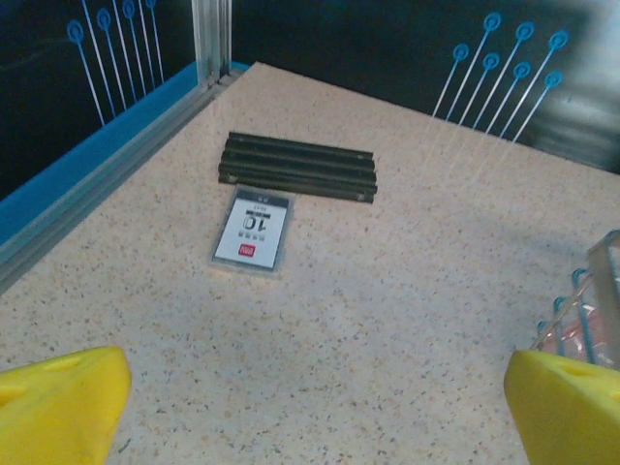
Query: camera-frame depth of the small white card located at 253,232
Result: Around 12.2 inches.
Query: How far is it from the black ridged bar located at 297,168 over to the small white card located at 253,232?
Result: approx 3.5 inches
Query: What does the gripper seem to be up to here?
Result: It seems to be getting ready to pick up something from the speckled surface.
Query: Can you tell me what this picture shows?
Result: Two yellow gripper fingers reach over a speckled tabletop holding a dark ridged piece and a small flat white-labelled item, with part of a wire rack at the right edge.
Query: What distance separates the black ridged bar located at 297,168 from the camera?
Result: The camera is 14.3 inches from the black ridged bar located at 297,168.
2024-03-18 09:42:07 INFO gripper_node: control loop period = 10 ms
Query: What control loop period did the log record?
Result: 10 ms
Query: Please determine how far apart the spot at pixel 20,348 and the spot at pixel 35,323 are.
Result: Somewhere around 0.7 inches.
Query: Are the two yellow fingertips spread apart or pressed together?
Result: Spread apart
